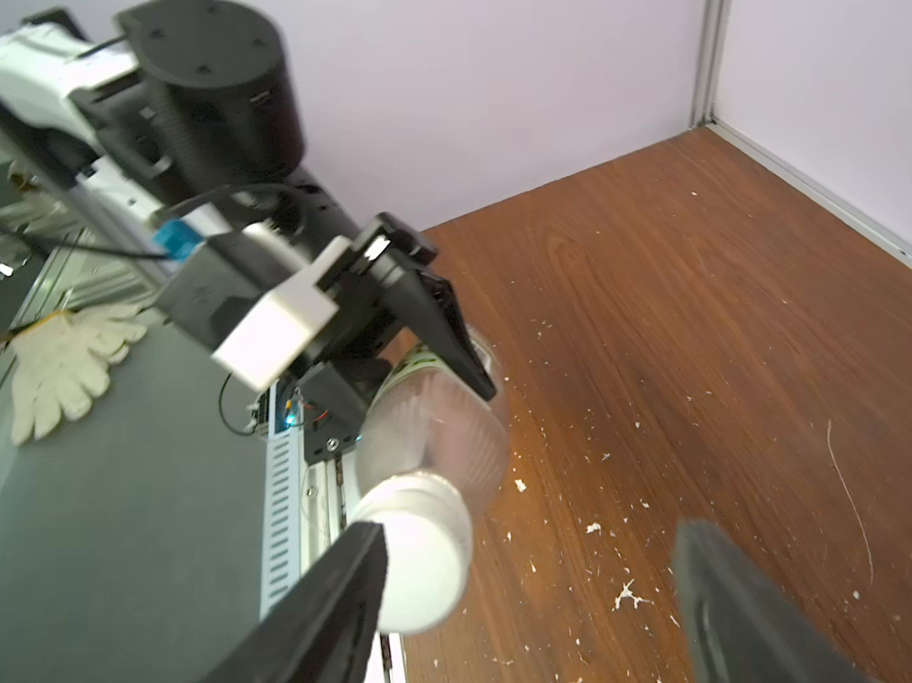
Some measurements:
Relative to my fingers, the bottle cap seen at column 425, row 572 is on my left.
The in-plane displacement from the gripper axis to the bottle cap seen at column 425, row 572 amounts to 1.0 in left and 1.5 in down.
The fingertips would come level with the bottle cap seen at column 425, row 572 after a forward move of 0.8 in.
